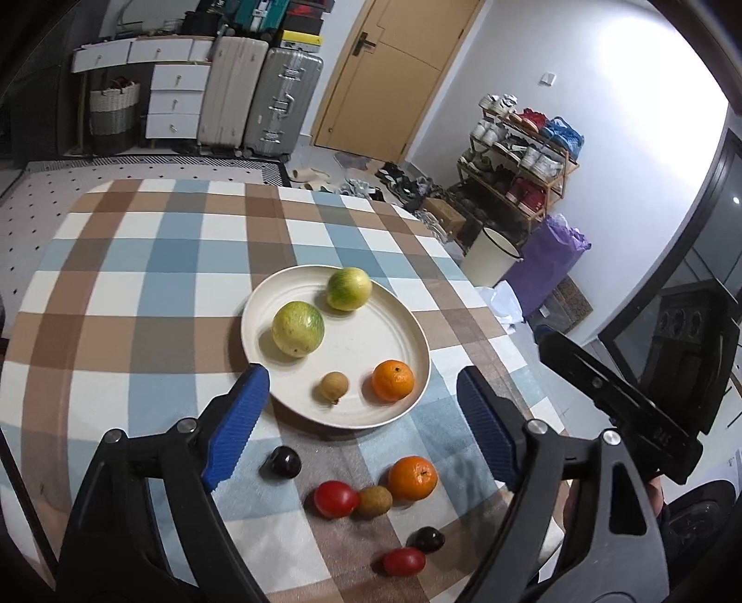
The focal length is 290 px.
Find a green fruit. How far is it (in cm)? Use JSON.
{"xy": [297, 327], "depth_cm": 24.0}
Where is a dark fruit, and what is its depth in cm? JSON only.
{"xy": [284, 461], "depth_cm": 17.5}
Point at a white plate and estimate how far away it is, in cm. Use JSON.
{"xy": [369, 336], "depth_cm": 32.3}
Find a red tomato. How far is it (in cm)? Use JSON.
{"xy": [336, 499], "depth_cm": 16.3}
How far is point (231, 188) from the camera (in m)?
0.442
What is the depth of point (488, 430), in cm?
8.2
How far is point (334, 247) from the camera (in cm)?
43.0
